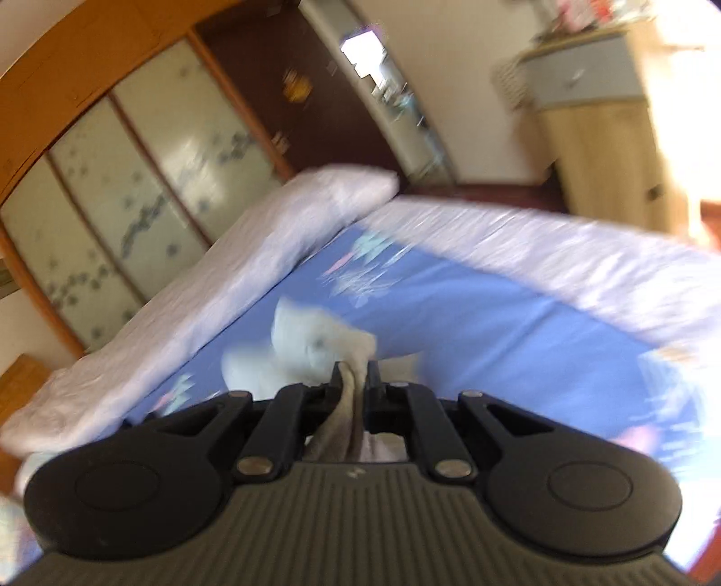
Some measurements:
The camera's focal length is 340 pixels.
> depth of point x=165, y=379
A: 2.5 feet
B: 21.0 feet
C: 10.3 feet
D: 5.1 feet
A: 2.5 feet
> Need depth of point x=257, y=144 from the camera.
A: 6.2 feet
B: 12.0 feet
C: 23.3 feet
A: 6.2 feet
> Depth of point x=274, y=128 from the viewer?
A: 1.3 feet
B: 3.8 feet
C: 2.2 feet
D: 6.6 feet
D: 6.6 feet
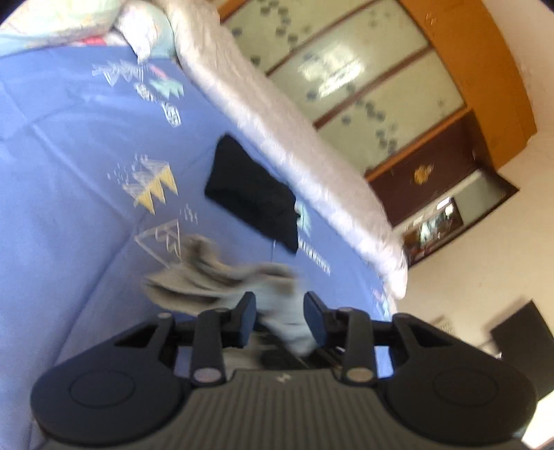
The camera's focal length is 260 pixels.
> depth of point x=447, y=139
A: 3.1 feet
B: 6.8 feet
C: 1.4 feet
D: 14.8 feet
B: 6.8 feet
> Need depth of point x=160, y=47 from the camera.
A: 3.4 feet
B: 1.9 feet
B: 1.9 feet
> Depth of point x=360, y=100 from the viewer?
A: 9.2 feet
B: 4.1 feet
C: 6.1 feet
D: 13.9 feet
C: 6.1 feet
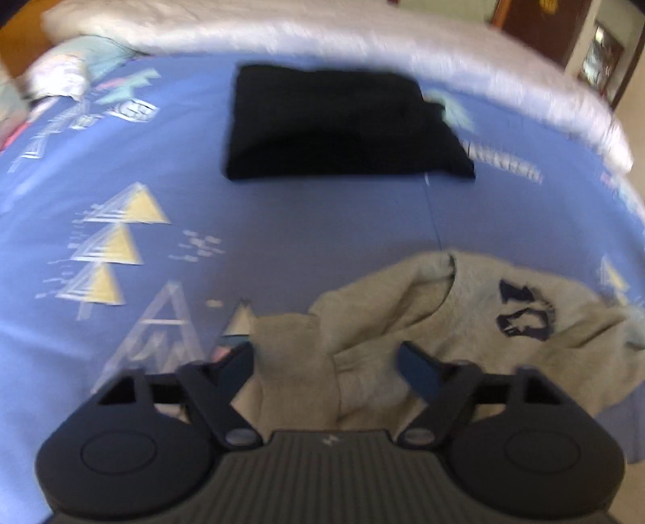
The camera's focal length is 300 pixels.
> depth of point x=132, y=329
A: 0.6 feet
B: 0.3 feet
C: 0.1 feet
A: 0.6 feet
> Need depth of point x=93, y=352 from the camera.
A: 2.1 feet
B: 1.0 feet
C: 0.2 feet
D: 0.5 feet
D: 0.5 feet
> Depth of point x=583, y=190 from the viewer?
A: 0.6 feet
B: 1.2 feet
B: 1.2 feet
